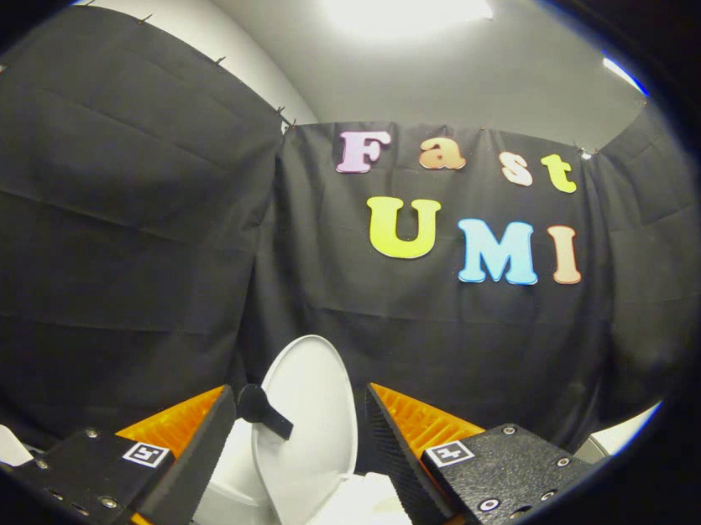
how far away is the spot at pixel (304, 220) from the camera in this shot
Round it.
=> 123 centimeters
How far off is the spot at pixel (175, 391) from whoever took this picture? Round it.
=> 75 centimeters
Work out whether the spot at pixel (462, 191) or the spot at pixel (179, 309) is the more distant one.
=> The spot at pixel (462, 191)
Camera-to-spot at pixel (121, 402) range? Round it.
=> 54 centimeters
